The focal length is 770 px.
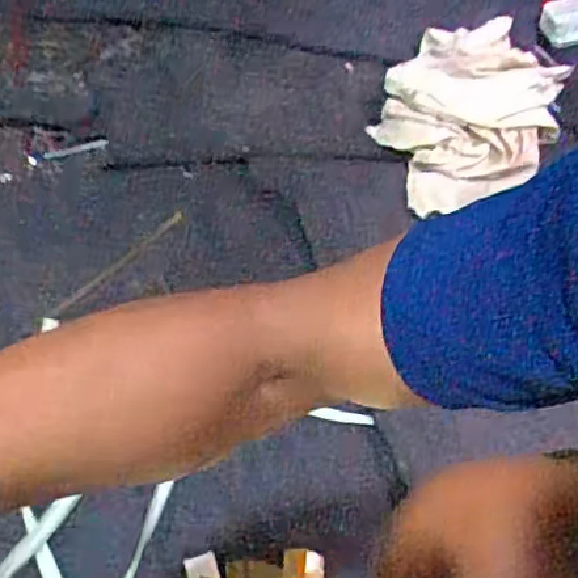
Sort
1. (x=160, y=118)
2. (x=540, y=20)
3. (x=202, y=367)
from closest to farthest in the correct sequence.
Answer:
(x=202, y=367)
(x=160, y=118)
(x=540, y=20)

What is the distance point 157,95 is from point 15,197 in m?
0.226

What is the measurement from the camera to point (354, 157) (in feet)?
3.412

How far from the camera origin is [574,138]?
1098mm

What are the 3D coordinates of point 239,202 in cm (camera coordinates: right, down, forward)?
(-6.9, -12.0, 107.9)

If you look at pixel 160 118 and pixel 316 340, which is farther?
pixel 160 118

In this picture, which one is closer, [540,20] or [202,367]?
[202,367]

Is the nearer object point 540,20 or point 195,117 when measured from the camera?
point 195,117

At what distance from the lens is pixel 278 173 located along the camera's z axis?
3.369 ft

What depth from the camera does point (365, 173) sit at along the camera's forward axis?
3.411 ft

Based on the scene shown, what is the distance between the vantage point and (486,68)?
1.071 meters

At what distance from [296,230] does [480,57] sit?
0.351 meters

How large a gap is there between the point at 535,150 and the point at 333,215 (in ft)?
0.958

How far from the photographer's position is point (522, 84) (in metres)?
1.069

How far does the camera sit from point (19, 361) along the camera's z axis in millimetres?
309

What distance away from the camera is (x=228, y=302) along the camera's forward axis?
36.2 centimetres

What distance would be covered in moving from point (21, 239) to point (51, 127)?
210mm

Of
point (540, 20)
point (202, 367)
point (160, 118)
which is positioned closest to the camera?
point (202, 367)

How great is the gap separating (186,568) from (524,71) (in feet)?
2.604

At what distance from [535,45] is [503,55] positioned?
0.083 meters

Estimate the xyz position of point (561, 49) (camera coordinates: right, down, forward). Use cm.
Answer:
(40.8, -35.9, 115.8)

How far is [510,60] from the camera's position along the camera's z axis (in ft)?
3.549

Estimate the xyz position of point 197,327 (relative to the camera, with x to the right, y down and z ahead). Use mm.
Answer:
(-41, 17, 345)
